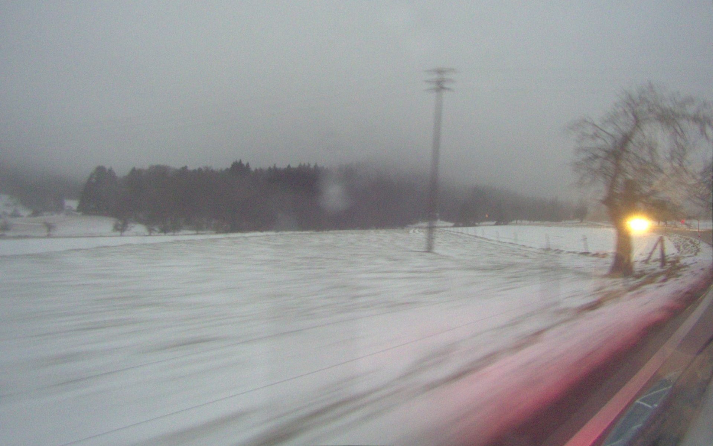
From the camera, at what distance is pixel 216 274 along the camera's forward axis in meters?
14.2

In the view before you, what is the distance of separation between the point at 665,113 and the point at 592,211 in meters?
4.49

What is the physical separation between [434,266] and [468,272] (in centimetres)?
337

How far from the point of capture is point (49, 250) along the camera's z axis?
28467mm

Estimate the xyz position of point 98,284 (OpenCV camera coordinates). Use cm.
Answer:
(-798, 200, 1159)

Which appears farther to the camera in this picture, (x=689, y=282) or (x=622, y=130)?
(x=622, y=130)

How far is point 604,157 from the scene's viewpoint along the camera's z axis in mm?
17556

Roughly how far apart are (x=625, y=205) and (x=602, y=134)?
3.90 metres

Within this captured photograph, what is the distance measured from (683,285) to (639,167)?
685cm

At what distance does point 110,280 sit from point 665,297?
51.7ft

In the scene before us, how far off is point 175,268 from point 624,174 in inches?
783

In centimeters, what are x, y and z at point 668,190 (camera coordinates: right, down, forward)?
(1079, -92, 1254)

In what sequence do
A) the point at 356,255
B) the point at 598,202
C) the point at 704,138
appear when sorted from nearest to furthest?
the point at 704,138 < the point at 598,202 < the point at 356,255

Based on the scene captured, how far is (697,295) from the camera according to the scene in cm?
836

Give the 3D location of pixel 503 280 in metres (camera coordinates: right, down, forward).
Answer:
(4.39, 1.71, 10.67)

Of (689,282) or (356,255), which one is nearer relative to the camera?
(689,282)

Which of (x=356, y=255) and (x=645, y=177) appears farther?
(x=356, y=255)

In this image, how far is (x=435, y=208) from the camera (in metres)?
26.3

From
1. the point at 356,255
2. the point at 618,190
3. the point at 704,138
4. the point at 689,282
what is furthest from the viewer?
the point at 356,255

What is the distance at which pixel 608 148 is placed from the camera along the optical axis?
16472 mm

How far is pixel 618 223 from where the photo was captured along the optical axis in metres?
14.8

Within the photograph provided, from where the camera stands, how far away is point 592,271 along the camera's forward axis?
52.4 ft

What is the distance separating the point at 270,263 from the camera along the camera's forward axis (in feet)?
59.3
